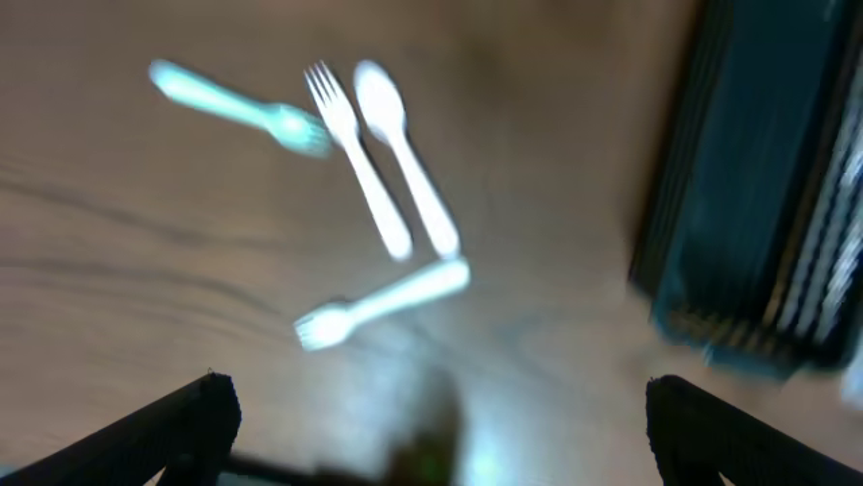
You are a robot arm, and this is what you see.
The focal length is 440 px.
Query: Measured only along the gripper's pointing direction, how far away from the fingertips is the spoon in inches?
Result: 11.3 inches.
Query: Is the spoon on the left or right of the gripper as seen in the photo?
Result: Left.
